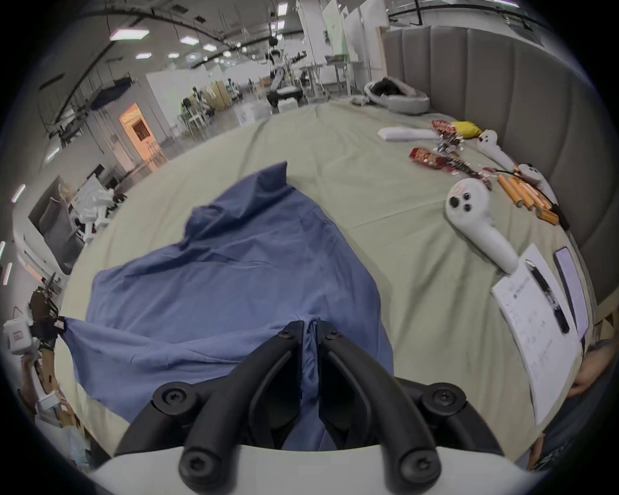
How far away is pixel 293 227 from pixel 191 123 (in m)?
5.857

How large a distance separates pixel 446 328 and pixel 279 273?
6.93 inches

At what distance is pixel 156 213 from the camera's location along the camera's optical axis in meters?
0.359

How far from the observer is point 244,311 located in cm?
17.5

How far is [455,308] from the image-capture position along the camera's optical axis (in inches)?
5.22

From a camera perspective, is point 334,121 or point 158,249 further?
point 334,121

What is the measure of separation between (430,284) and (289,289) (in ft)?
0.462

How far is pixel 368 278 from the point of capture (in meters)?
0.164

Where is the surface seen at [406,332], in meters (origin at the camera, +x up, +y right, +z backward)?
(-0.073, 0.084, -0.134)

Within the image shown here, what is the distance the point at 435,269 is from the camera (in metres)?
0.160

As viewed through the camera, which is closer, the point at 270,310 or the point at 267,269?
the point at 270,310

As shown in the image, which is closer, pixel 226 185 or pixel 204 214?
pixel 204 214

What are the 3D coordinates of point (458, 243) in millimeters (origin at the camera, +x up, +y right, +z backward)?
(5, 174, -170)

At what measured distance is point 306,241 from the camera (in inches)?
8.34

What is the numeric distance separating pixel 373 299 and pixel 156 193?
2.251 ft

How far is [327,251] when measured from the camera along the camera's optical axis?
19.7 centimetres

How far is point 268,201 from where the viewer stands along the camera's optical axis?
0.255m

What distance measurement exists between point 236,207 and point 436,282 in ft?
0.854

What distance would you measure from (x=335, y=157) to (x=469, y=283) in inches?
11.54

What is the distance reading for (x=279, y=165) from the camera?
0.262 metres

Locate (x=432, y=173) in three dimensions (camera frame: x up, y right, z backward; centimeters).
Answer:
(12.4, 20.5, -24.7)

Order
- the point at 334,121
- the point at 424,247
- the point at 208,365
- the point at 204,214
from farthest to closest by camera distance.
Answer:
1. the point at 334,121
2. the point at 204,214
3. the point at 424,247
4. the point at 208,365

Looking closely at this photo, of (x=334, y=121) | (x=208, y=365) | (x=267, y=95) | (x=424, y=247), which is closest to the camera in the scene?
(x=208, y=365)
